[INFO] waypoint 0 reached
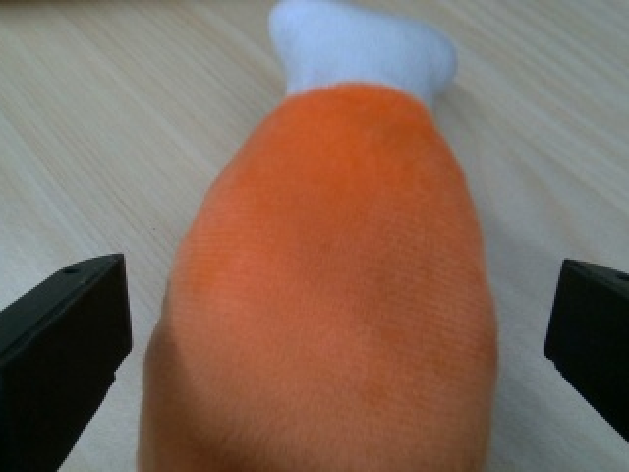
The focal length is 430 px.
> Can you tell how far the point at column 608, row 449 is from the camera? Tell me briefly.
Looks like 116 millimeters.
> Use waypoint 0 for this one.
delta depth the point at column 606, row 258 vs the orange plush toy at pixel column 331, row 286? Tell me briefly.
Approximately 52 millimeters.
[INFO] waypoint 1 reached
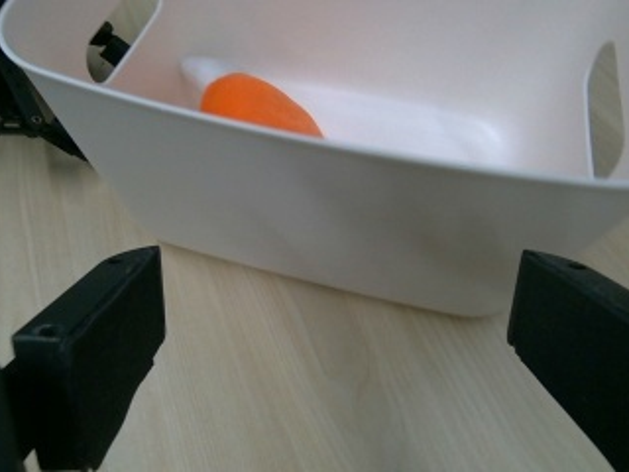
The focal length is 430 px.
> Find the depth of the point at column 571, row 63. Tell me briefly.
Somewhere near 256 millimeters.
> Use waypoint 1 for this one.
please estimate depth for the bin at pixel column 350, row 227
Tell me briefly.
Roughly 177 millimeters from the viewpoint.
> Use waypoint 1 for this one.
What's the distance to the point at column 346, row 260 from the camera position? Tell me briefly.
Approximately 210 millimeters.
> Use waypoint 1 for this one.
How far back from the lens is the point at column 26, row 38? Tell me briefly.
Looks like 167 millimeters.
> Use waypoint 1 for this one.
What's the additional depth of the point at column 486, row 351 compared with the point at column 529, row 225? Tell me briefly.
Roughly 101 millimeters.
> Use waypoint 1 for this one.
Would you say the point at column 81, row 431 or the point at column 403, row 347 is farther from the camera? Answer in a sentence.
It would be the point at column 403, row 347.
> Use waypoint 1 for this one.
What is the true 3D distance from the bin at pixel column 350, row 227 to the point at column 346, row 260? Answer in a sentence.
I'd say 36 millimeters.
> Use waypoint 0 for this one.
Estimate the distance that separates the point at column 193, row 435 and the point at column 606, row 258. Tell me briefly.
Approximately 126 millimeters.
